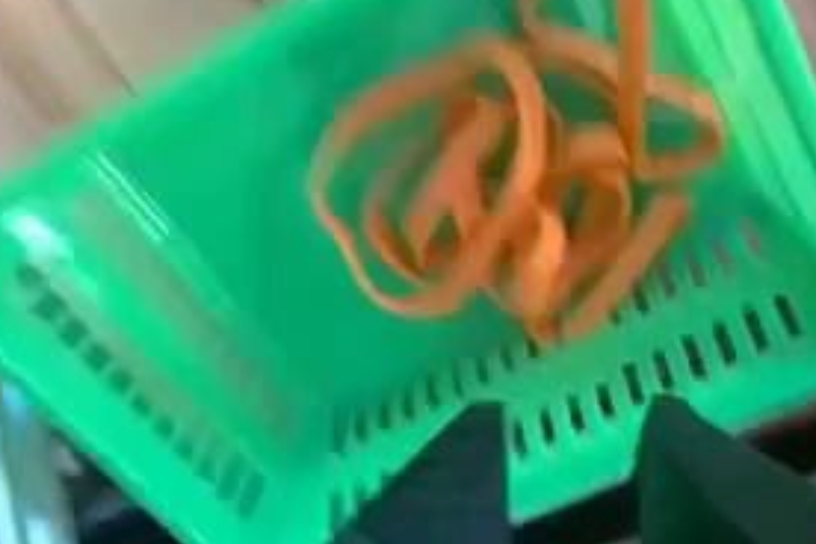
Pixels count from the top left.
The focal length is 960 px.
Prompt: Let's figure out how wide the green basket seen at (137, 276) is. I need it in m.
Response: About 0.149 metres, judging by the image.

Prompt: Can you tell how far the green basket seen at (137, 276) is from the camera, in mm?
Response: Roughly 212 millimetres.

